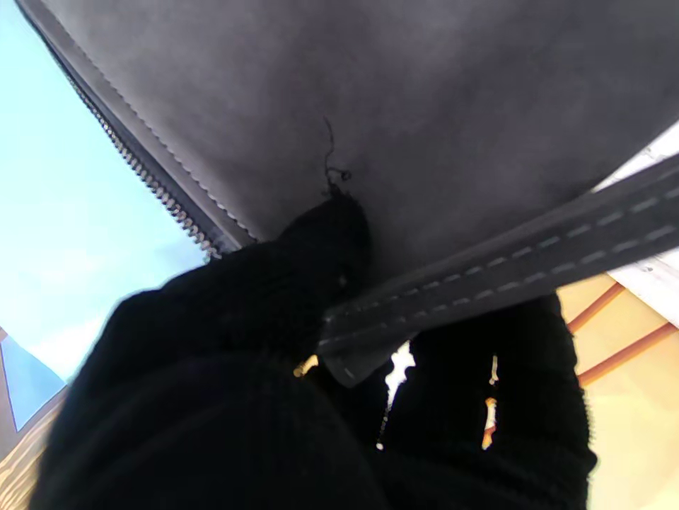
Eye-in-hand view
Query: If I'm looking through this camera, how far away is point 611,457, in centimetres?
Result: About 41.0 centimetres.
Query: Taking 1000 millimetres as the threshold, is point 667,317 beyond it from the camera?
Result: No.
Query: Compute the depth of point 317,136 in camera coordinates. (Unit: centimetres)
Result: About 13.2 centimetres.
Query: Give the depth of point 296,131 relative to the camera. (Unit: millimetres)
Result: About 133 millimetres.
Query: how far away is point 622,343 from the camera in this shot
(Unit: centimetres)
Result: About 45.5 centimetres.
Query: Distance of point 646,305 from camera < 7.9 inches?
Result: No.
